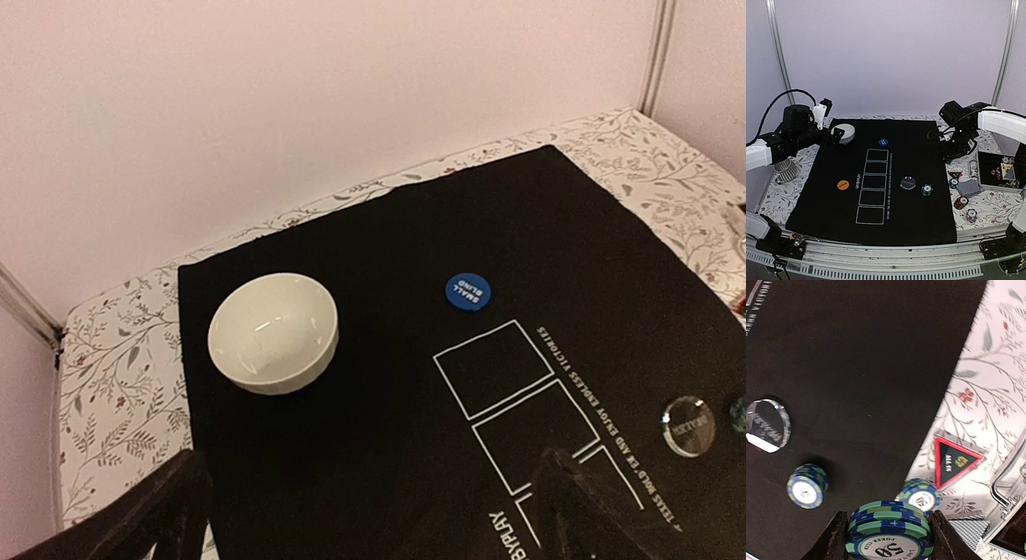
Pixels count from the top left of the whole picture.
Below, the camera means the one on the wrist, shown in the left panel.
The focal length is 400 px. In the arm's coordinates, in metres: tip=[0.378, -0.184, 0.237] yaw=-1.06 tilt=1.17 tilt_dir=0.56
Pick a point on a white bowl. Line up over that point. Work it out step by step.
White bowl: at (273, 333)
Spot straight below the gripper: (401, 536)
Error right in the image ~ -0.118 m
Error up in the image ~ 0.185 m
Image right, in the arm's axes = (cos(yaw), sin(yaw)) = (cos(-1.06), sin(-1.06)) = (0.489, -0.872)
Image up, in the arm's axes = (-sin(yaw), cos(yaw)) = (0.872, 0.489)
Move = error right * image right + error up * image up = -0.118 * (0.489, -0.872) + 0.185 * (0.872, 0.489) = (0.104, 0.193) m
New position = tip + move = (0.378, -0.184) + (0.104, 0.193) = (0.482, 0.009) m
Length of the move = sqrt(0.104**2 + 0.193**2) = 0.219 m
Lined up to begin with (within 0.02 m)? 0.219 >= 0.02, so no
